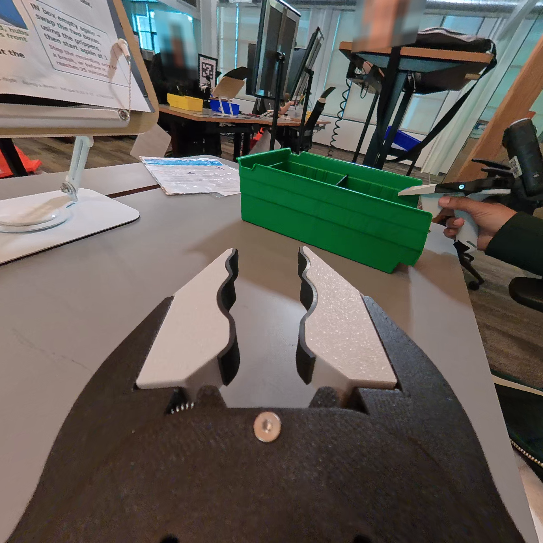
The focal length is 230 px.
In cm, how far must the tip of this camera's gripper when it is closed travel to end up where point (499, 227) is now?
39.5

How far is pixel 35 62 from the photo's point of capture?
0.206 meters

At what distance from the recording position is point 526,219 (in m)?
0.325

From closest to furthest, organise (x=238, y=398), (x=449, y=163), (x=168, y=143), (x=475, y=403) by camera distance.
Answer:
1. (x=238, y=398)
2. (x=475, y=403)
3. (x=168, y=143)
4. (x=449, y=163)

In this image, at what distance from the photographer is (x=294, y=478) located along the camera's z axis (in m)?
0.043

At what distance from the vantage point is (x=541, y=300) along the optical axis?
0.322 m

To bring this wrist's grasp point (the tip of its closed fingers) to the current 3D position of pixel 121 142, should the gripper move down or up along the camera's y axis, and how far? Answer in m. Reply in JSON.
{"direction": "up", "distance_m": 2.052}

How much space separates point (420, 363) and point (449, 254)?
1.524 feet

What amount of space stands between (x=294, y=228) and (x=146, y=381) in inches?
13.06

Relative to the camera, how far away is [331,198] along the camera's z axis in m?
0.315

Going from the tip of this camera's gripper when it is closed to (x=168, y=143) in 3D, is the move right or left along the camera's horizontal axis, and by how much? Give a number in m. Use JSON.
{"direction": "left", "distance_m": 1.031}

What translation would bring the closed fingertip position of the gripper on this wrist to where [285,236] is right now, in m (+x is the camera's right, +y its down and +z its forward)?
(0.024, -0.046, 0.237)

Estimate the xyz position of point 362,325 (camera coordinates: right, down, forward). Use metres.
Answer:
(0.032, 0.019, 0.080)

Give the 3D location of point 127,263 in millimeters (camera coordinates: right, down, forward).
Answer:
(-173, -9, 273)

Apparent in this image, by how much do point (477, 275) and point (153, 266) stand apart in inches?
84.83

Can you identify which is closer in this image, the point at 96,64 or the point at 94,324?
the point at 94,324

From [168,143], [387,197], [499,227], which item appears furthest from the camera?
[168,143]

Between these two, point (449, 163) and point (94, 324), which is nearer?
point (94, 324)

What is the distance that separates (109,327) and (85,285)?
0.069m

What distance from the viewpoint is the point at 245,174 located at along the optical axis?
1.165 ft

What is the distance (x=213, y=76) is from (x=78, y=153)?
354.8 cm

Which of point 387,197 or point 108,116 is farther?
point 387,197

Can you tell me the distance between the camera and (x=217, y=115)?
2.311 meters

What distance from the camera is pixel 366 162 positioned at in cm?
155.2

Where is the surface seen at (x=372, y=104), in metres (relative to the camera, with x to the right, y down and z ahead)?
(1.092, -1.799, 2.454)

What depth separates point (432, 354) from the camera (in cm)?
23.1

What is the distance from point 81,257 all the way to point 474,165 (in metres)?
2.911
